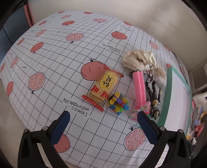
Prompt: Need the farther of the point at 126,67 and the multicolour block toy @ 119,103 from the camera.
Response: the point at 126,67

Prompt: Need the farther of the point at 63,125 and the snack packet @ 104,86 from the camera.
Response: the snack packet @ 104,86

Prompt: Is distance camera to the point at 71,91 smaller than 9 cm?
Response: no

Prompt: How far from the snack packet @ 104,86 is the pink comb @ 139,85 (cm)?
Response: 8.6 cm

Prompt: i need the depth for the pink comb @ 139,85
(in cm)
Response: 18.4 cm

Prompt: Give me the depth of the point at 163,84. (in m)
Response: 0.217 m

